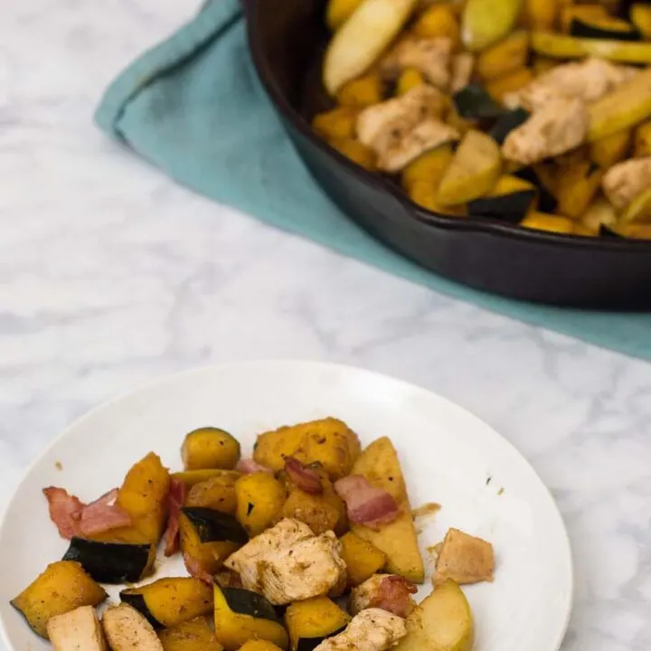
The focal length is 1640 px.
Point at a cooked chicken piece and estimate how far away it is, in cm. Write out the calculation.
Position in the image: (570, 84)
Opposite edges: (504, 100), (636, 68)
Span in the image = √((636 − 504)² + (100 − 68)²) = 136 px
Real span ≈ 6.1 cm
Distance from the camera = focal length × real span / span in the image = 1640 × 6.1 / 136 = 73.6 cm
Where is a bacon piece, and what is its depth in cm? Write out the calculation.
Position in the image: (174, 515)
Opposite edges: (169, 555), (177, 479)
Span in the image = √((177 − 169)² + (555 − 479)²) = 76 px
Real span ≈ 2.7 cm
Distance from the camera = focal length × real span / span in the image = 1640 × 2.7 / 76 = 58.3 cm
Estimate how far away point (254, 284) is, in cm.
72.4
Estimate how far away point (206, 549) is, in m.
0.551
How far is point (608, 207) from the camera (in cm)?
70.4
